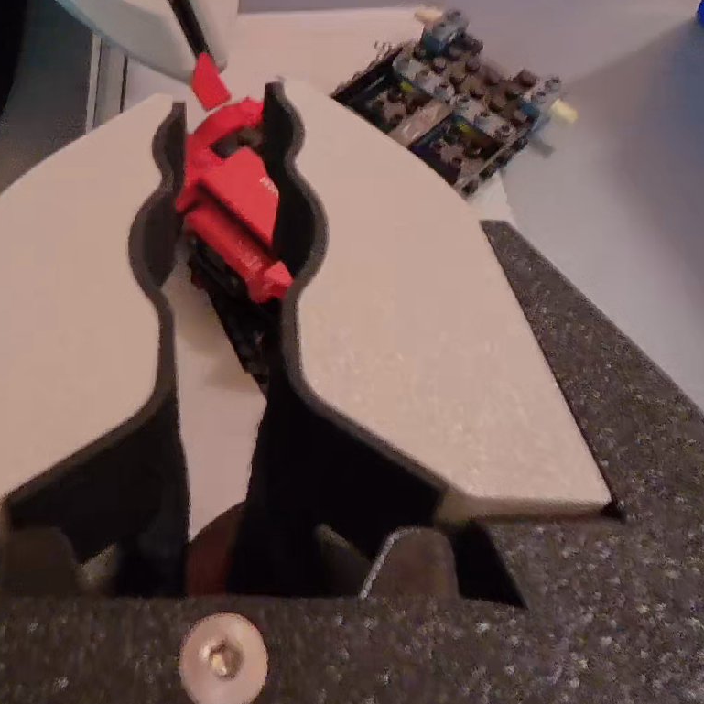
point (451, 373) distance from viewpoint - 8.0 cm
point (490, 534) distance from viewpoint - 7.0 cm
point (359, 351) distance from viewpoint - 8.1 cm
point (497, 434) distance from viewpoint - 7.6 cm
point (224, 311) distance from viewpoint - 19.6 cm
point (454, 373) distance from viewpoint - 8.0 cm
